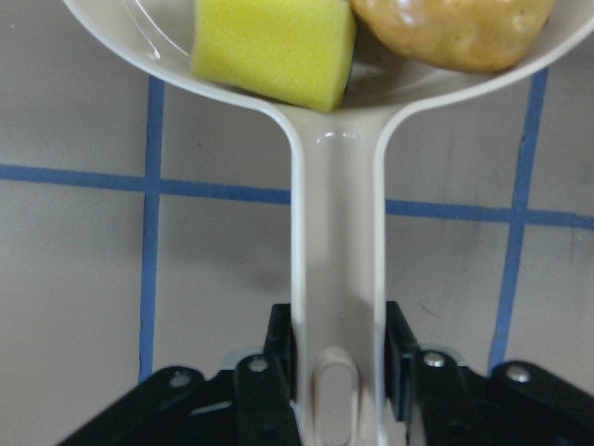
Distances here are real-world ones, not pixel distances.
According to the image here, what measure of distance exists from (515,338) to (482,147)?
0.130 metres

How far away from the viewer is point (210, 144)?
10.79 inches

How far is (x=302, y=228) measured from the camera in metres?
0.145

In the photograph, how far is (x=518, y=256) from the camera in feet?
0.934

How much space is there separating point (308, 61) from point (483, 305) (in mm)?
209

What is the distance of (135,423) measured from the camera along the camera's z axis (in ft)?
0.291

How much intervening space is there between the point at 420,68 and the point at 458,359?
124 millimetres

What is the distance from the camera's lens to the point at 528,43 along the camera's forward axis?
0.492 feet

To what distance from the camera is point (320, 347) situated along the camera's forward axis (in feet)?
0.488

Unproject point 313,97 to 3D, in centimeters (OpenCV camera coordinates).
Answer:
(0.3, -4.7, 16.3)

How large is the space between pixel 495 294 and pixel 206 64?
23.2cm

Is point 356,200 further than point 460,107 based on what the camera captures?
No

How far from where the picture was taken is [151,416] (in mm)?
91

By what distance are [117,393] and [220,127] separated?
192mm

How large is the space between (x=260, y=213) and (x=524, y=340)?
197mm

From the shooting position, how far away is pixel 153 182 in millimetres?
277

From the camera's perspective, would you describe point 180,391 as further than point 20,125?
No

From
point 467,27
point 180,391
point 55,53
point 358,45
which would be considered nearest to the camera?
point 180,391

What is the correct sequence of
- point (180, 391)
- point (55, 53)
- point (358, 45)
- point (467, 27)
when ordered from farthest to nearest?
1. point (55, 53)
2. point (358, 45)
3. point (467, 27)
4. point (180, 391)

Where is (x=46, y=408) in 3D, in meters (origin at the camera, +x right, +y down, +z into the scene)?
(-0.176, 0.127, 0.295)

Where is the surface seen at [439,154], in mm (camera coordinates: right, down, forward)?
(86, -43, 276)

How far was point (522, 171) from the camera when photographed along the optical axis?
0.911 ft

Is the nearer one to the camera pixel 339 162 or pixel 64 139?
pixel 339 162
